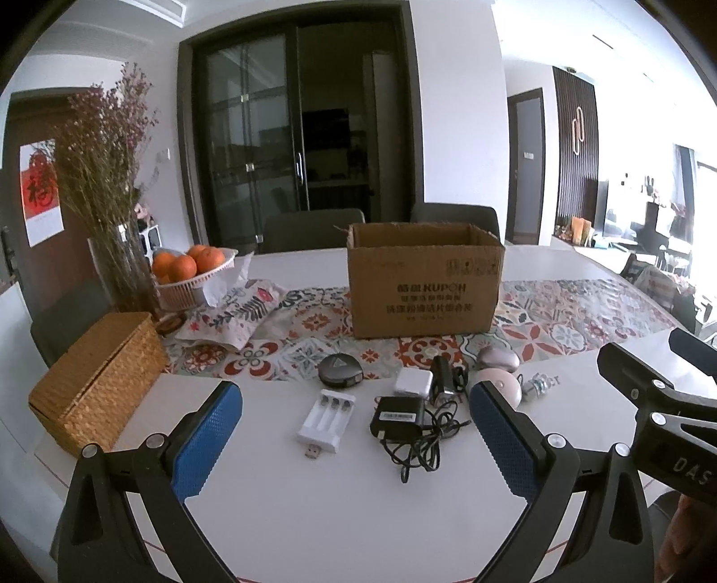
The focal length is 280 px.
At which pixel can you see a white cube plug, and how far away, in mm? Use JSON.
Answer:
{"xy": [412, 383], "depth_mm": 307}

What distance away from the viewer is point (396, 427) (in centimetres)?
25.9

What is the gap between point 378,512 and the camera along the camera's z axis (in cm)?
19.8

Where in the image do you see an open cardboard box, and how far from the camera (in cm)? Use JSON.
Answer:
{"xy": [424, 287], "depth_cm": 38.5}

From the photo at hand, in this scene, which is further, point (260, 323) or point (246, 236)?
point (246, 236)

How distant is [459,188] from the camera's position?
4.968 feet

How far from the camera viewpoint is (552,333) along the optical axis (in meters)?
0.402

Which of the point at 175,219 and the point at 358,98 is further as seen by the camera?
the point at 175,219

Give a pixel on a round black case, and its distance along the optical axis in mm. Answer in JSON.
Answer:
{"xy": [340, 368], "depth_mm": 341}

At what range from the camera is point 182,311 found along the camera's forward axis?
51.9cm

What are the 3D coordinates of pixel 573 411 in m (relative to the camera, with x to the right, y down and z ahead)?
(0.284, 0.139, 0.255)

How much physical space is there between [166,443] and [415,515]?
0.227m

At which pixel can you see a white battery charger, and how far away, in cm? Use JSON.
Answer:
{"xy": [326, 417], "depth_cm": 29.7}

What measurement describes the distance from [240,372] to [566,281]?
0.787 m

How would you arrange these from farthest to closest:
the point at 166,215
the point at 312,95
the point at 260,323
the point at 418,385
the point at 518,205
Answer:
1. the point at 518,205
2. the point at 166,215
3. the point at 312,95
4. the point at 260,323
5. the point at 418,385

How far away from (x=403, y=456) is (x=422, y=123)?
1.655 m

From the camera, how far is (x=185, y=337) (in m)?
0.404

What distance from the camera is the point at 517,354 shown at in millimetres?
370

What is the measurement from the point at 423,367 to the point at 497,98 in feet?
5.926

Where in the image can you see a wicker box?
(96, 381)

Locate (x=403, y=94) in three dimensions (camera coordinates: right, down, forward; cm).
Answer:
(31.2, -134.9, 137.6)

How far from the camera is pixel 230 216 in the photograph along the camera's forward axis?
5.623 feet

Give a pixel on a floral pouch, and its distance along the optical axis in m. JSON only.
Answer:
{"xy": [233, 314], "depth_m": 0.418}
